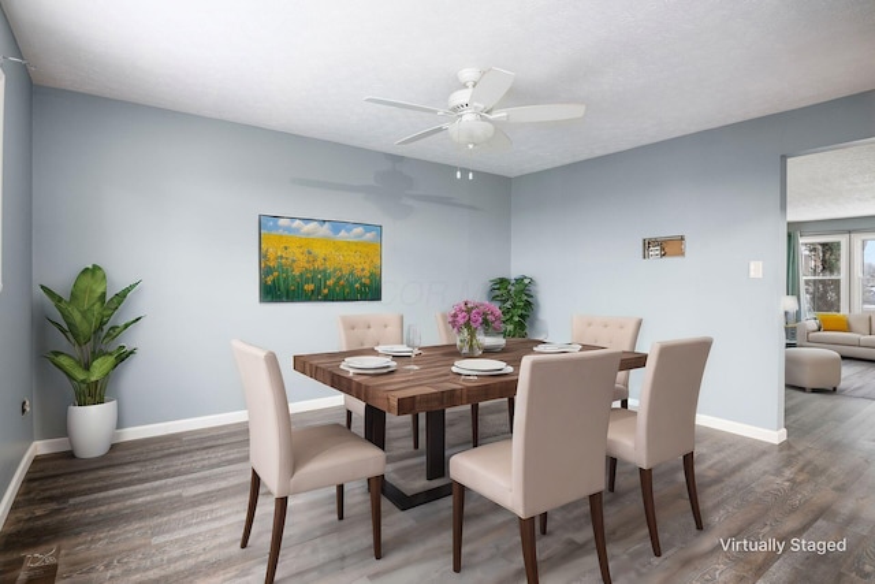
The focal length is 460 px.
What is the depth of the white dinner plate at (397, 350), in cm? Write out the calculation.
Edge pixels: (375, 350), (421, 350)
True size ≈ 27.0 cm
Size in the image = 421 - 375 = 46 px
Depth = focal length · true size / size in the image = 460 · 27.0 / 46 = 270.0 cm
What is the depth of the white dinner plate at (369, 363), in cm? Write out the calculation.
Edge pixels: (342, 362), (395, 362)
True size ≈ 25.4 cm
Size in the image = 395 - 342 = 53 px
Depth = focal length · true size / size in the image = 460 · 25.4 / 53 = 220.5 cm
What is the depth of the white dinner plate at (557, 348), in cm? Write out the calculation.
Edge pixels: (533, 348), (581, 348)
True size ≈ 29.5 cm
Size in the image = 581 - 533 = 48 px
Depth = focal length · true size / size in the image = 460 · 29.5 / 48 = 282.7 cm
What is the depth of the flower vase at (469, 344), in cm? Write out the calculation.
Edge pixels: (468, 329), (468, 357)
True size ≈ 15.7 cm
Size in the image = 357 - 329 = 28 px
Depth = focal length · true size / size in the image = 460 · 15.7 / 28 = 257.9 cm
